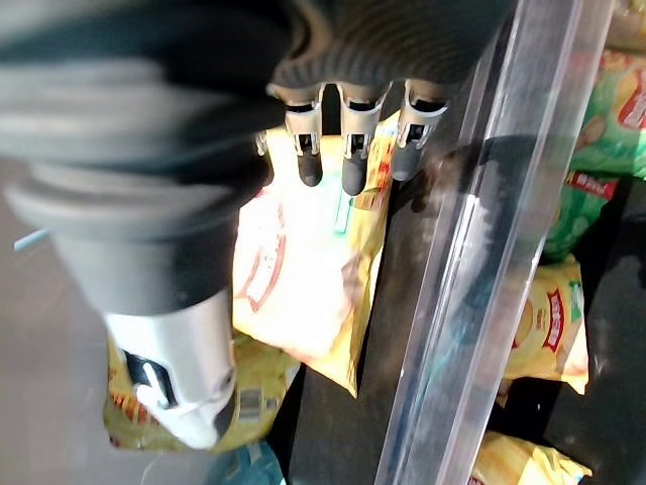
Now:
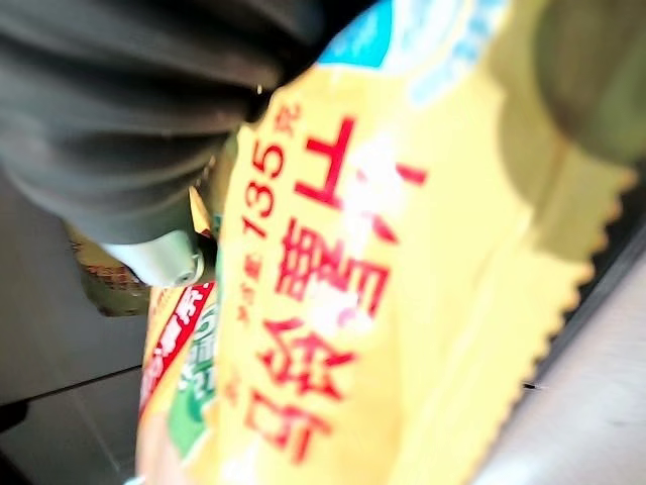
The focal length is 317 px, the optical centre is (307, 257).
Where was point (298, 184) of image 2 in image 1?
moved
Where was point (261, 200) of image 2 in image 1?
moved
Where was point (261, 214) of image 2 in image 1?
moved
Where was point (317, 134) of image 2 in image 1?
moved
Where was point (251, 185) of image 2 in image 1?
moved
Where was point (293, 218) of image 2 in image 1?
moved
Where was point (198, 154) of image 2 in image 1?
moved
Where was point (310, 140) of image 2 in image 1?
moved
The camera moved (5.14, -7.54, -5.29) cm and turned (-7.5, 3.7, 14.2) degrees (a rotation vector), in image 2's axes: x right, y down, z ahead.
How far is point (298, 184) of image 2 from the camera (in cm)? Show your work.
In image 1: it moved, so can't triangulate
Depth by eye: about 6.4 cm
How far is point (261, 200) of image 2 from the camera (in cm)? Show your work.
In image 1: it moved, so can't triangulate
Depth by eye: about 6.9 cm
